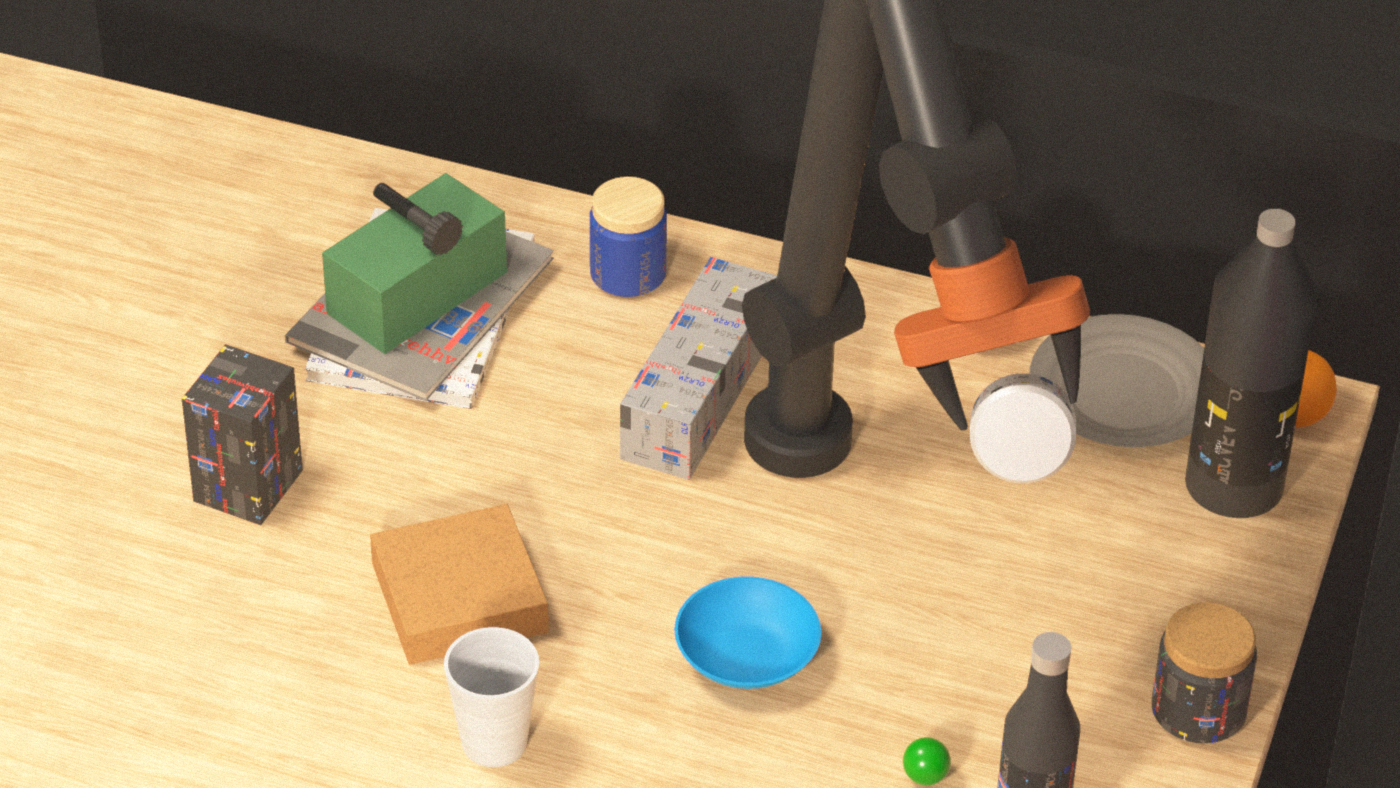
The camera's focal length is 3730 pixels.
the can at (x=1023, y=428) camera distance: 299 cm
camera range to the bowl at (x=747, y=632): 318 cm
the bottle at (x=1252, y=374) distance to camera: 317 cm
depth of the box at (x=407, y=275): 335 cm
